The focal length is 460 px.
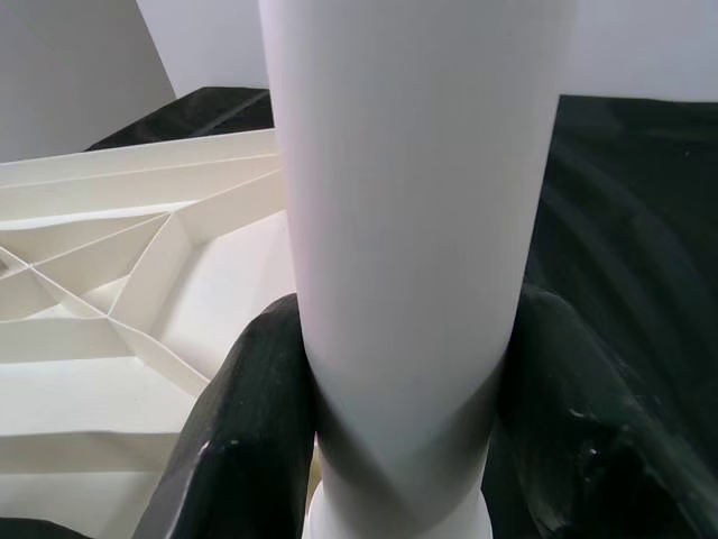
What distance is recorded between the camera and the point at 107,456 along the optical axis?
210 mm

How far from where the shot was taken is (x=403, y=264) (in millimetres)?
56

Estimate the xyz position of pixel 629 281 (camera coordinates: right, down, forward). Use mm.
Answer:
(213, 14, 359)

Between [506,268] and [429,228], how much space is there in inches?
0.56

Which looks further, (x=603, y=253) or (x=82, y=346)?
(x=603, y=253)

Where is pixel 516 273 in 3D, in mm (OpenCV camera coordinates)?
(22, 1, 64)

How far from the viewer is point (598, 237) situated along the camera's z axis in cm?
40.3

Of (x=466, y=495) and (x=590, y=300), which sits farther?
(x=590, y=300)

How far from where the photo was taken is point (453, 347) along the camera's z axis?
0.06 metres

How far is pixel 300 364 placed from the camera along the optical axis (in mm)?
69

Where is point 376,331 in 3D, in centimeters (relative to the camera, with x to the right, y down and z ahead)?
(0.2, 0.9, 6.1)

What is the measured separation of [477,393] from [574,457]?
0.02 meters

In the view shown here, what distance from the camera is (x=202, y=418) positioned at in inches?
2.36

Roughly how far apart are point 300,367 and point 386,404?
14 mm

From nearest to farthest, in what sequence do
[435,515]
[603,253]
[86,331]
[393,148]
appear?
[393,148]
[435,515]
[86,331]
[603,253]

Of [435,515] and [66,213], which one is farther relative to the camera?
[66,213]

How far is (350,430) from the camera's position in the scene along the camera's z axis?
72 mm

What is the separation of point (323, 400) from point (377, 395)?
0.037ft

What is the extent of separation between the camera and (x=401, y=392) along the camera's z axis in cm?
6.5

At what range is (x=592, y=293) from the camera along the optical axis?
349 millimetres

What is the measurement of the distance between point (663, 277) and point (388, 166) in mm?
387

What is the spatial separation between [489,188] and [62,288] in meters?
0.32

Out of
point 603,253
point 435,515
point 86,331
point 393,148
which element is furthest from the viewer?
point 603,253
